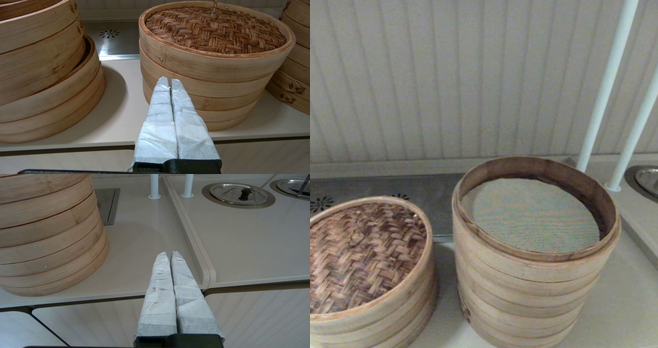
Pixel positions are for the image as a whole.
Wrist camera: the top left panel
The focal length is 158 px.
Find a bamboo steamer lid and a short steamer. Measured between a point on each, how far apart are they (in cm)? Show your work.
Bamboo steamer lid: at (214, 30), depth ≈ 26.2 cm
Short steamer: at (208, 96), depth ≈ 25.8 cm
Offset in the image plane ≈ 11.3 cm
Depth offset = 26.2 - 25.8 = 0.4 cm
Straight-line distance = √(offset in the image plane² + depth offset²) = √(11.3² + 0.4²) = 11.3 cm
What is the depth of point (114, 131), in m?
0.310
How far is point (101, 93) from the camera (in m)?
0.370
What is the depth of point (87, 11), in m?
0.761
